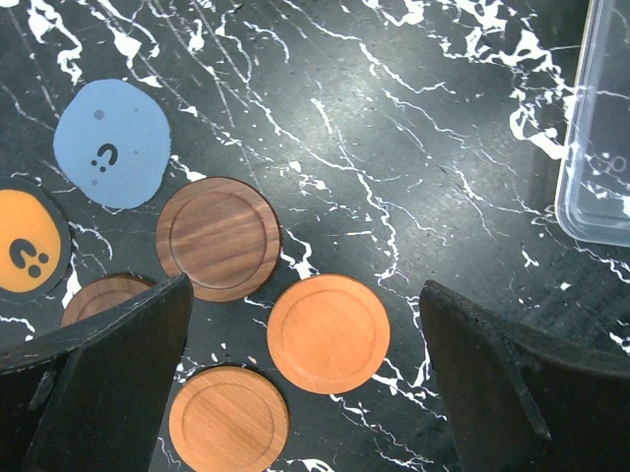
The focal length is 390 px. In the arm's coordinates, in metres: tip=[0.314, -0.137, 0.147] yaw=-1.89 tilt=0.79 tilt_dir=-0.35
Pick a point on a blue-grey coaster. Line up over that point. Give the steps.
Blue-grey coaster: pixel (112, 135)
Where the gripper would land: (301, 249)
Offset right in the picture ≈ -0.133 m
Offset up in the picture ≈ 0.081 m
Picture right, in the arm's axes = (cos(yaw), sin(yaw)) = (cos(-1.89), sin(-1.89)) = (-0.314, -0.949)
Picture up, in the arm's axes = (-sin(yaw), cos(yaw)) = (0.949, -0.314)
Move = offset right × picture right + offset up × picture up = -0.133 × (-0.314, -0.949) + 0.081 × (0.949, -0.314) = (0.119, 0.101) m
New position = tip + move = (0.314, -0.137) + (0.119, 0.101) = (0.433, -0.036) m
Length of the move = √(0.119² + 0.101²) = 0.156 m
Lined up before the move (within 0.02 m)? 0.156 ≥ 0.02, so no
